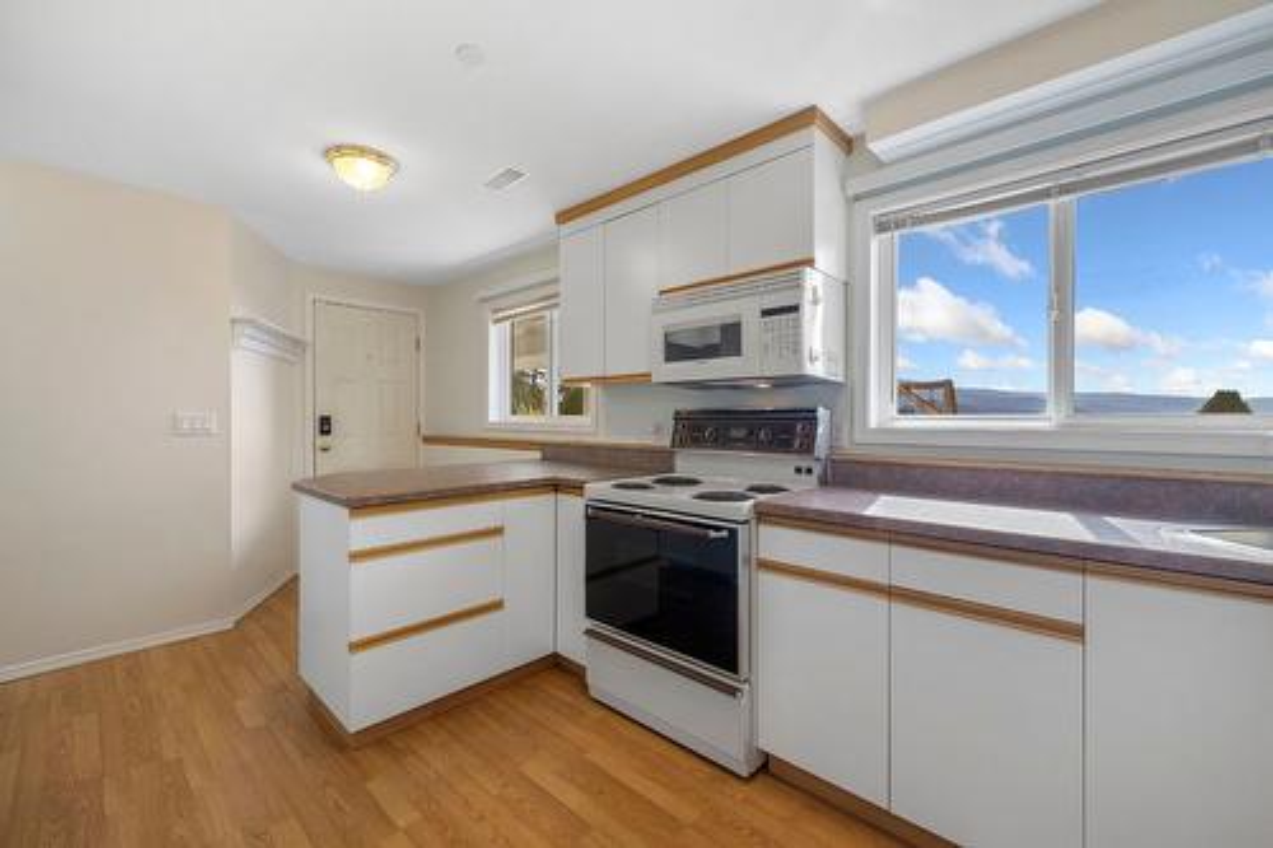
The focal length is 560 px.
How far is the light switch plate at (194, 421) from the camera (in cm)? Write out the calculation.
Edge pixels: (172, 423), (216, 423)
Actual size ≈ 23.5 cm
Apparent size = 216 - 172 = 44 px
Depth = focal length * actual size / apparent size = 560 * 23.5 / 44 = 299.1 cm
